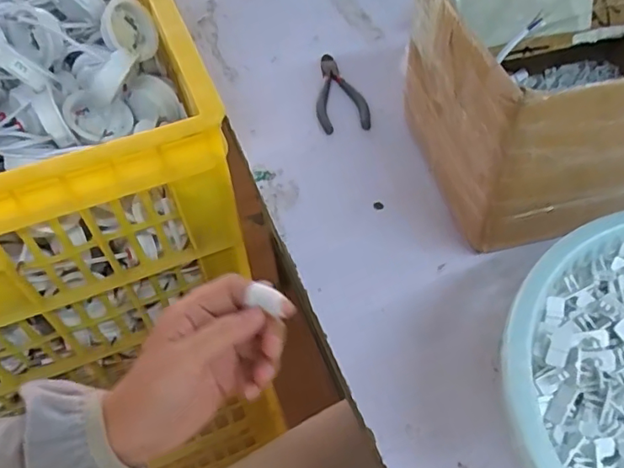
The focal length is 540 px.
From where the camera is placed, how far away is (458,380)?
0.37 m

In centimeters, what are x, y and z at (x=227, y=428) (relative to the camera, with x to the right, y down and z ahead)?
(-13.8, 31.8, 88.8)

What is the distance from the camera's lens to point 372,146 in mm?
528

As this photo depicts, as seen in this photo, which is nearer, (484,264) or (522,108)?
(522,108)

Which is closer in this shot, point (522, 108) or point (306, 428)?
point (522, 108)

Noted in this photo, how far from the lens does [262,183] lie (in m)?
0.51

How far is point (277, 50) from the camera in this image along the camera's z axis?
25.29 inches

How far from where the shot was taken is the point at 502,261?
0.43m

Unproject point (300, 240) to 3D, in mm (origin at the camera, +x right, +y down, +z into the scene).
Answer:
(-10, 5, 458)

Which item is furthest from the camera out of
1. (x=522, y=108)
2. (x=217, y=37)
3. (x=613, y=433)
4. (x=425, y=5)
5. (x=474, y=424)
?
(x=217, y=37)

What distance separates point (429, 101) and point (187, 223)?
0.27 meters

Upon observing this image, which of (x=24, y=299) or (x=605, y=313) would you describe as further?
(x=24, y=299)

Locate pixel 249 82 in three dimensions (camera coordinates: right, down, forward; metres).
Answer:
(-0.070, -0.171, 0.610)

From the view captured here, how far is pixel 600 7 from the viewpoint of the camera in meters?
0.47

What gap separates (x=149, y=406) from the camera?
0.32m

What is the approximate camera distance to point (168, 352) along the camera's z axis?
318 mm

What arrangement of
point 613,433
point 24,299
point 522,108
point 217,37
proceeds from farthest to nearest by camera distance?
point 217,37 > point 24,299 > point 522,108 > point 613,433

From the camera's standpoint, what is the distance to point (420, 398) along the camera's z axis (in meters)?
0.37

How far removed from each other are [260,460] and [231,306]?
0.26 metres

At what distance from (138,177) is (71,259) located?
0.13 m

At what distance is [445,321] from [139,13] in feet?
1.75

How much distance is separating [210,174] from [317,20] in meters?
0.27

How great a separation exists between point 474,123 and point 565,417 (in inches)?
7.76
